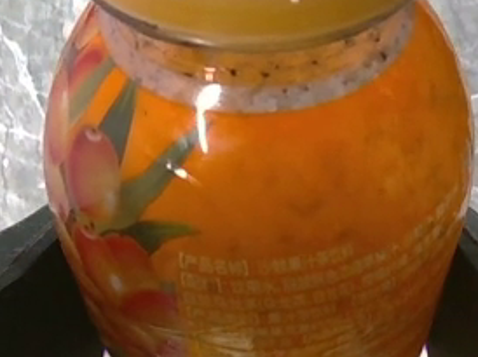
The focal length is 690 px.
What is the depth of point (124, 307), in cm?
8.0
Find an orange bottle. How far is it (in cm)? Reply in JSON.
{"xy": [259, 136], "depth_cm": 7.5}
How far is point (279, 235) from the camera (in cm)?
7.8
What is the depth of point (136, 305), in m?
0.08
